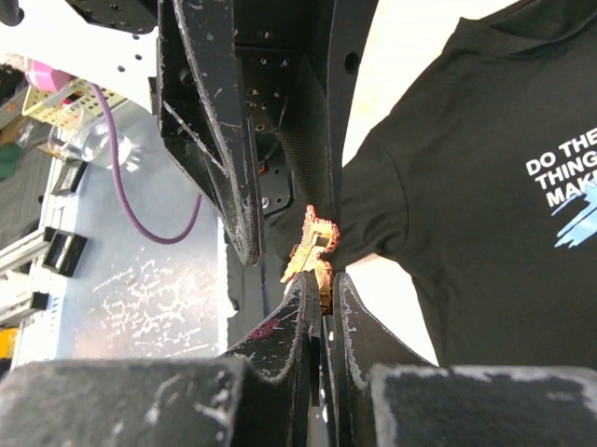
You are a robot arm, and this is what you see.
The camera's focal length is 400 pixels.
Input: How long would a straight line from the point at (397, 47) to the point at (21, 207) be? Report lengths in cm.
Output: Just about 324 centimetres.
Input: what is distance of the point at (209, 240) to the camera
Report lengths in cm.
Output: Close to 53 centimetres.
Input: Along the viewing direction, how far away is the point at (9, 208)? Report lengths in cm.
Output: It's roughly 311 centimetres from the lens.
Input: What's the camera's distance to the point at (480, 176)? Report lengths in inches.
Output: 14 inches or so.
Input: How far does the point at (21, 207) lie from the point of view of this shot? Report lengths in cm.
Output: 299 centimetres, roughly.
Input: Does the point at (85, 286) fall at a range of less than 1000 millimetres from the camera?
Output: Yes.
